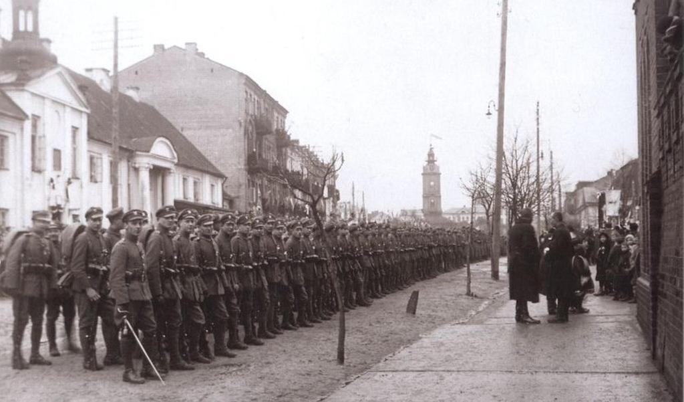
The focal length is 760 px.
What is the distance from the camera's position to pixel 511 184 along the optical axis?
28609 millimetres

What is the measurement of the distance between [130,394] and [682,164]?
18.7ft

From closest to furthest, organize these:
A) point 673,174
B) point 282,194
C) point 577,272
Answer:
point 673,174, point 577,272, point 282,194

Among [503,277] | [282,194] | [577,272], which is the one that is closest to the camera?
[577,272]

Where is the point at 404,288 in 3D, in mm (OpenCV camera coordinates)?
(1887, 2644, 22922)

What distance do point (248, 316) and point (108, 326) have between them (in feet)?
7.22

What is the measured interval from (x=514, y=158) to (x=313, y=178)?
1618cm

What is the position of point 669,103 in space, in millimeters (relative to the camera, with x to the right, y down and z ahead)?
(2959, -881, 6852)

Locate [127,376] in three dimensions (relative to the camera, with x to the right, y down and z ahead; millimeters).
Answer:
(-2377, 1943, 8422)

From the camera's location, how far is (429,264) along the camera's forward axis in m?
28.4

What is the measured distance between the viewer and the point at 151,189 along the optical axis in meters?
33.8

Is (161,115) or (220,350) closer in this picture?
(220,350)

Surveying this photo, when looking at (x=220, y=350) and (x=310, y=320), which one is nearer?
(x=220, y=350)

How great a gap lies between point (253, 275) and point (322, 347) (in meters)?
1.57

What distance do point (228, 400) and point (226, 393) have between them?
1.08 feet

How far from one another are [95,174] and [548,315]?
8066 mm

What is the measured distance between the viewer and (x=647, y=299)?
31.1 feet

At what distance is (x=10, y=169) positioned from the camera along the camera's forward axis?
5914mm

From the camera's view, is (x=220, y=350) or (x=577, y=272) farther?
(x=577, y=272)

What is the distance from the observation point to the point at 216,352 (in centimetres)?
1043

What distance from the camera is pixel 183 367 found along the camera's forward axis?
9312mm

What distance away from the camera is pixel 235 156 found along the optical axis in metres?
44.1

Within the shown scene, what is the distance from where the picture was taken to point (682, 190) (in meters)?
5.84
